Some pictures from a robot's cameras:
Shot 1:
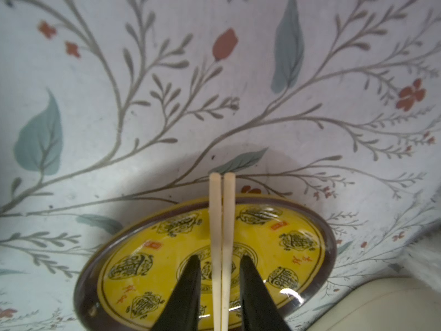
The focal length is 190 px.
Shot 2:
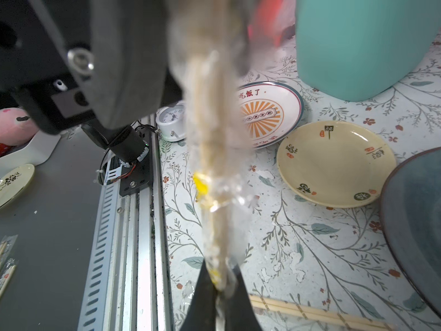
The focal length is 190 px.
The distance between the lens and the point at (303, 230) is 24.5 centimetres.
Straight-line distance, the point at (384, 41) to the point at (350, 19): 5.9 centimetres.
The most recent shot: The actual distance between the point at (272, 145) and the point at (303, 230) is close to 15.4 centimetres.
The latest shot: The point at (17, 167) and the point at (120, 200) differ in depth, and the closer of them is the point at (120, 200).
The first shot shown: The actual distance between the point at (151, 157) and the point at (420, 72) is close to 12.7 centimetres.
